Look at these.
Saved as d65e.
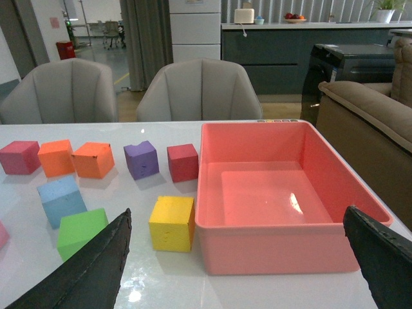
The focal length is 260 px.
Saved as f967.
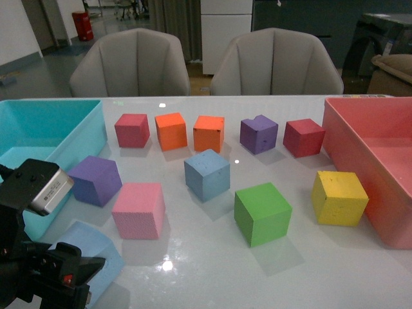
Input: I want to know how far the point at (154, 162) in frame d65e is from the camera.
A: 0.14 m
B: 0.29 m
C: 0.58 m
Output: C
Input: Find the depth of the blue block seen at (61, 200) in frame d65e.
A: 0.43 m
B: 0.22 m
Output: A
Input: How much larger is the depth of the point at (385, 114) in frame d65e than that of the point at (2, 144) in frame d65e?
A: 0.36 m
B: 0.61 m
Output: A
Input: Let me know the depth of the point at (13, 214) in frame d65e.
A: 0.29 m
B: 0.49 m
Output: B
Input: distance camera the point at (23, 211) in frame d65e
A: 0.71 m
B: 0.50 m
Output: B
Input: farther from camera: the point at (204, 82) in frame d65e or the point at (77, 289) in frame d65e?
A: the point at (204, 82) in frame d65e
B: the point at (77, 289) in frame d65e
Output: A
